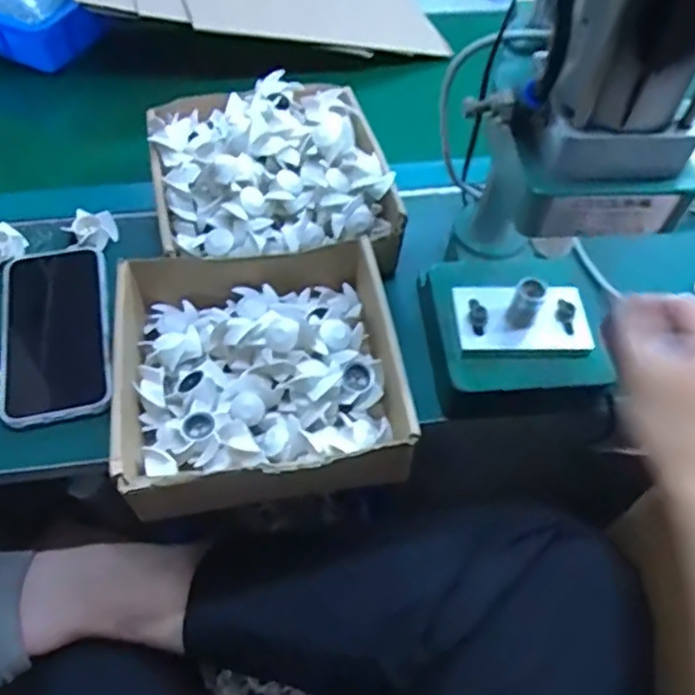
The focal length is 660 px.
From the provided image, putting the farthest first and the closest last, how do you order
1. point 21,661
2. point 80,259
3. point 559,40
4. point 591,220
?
point 80,259, point 21,661, point 591,220, point 559,40

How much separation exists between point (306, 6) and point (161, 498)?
42.73 inches

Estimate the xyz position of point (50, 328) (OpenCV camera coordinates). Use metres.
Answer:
(-0.266, -0.017, 0.595)

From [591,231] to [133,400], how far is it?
0.319 metres

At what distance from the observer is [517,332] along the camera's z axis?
51.1cm

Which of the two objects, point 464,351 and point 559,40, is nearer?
point 559,40

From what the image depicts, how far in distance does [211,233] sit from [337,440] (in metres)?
0.211

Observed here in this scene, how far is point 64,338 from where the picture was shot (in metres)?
0.593

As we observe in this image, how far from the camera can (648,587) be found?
0.499m

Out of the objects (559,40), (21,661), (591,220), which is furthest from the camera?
(21,661)

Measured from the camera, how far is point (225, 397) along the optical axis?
0.486 meters

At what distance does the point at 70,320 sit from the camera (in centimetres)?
59.7

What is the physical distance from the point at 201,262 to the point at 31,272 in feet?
0.559

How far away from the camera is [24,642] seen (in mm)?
530

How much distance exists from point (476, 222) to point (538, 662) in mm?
352

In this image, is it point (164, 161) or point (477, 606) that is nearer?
point (477, 606)

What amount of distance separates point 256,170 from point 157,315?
0.150 m

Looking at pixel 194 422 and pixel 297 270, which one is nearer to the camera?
pixel 194 422

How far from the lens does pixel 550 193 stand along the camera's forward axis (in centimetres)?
35.3

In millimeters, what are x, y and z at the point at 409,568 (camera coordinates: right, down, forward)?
(49, 175, 525)

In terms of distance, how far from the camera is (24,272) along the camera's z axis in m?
0.583

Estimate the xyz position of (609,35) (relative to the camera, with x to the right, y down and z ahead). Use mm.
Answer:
(120, -142, 304)

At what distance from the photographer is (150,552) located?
578 mm
